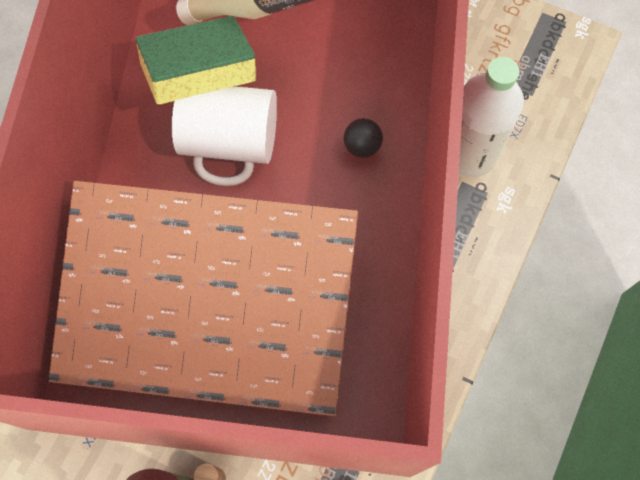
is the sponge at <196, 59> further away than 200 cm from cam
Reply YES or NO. NO
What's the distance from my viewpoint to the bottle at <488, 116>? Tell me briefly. The bottle at <488, 116> sits about 75.1 cm away.
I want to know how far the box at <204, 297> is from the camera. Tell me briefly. 73.3 cm from the camera.
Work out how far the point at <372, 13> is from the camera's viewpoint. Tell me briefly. Approximately 94.9 cm.
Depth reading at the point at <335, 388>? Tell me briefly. It's about 72.3 cm away.
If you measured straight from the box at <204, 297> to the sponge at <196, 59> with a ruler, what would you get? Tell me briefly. About 24.9 cm apart.
